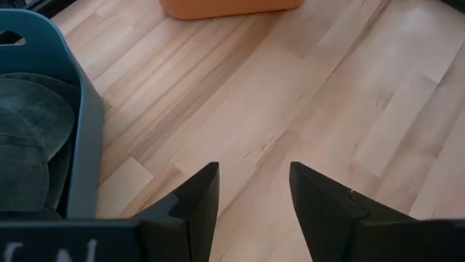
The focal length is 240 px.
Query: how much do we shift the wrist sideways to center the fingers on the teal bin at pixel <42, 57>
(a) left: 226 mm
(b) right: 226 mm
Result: a
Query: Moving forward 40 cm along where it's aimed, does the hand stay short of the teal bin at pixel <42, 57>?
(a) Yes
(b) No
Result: b
